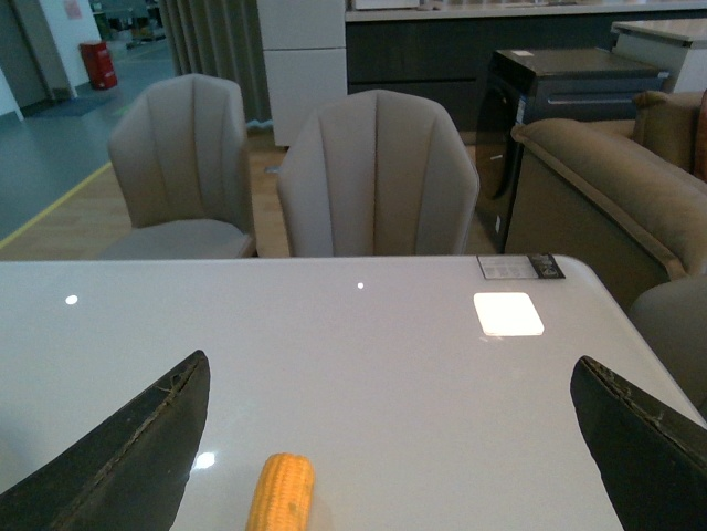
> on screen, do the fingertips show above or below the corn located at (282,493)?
Above.
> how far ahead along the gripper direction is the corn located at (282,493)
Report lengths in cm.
Around 14.7 cm.
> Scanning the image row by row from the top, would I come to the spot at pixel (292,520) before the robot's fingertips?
No.
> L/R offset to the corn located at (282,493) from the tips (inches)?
Left by 2.7 in.
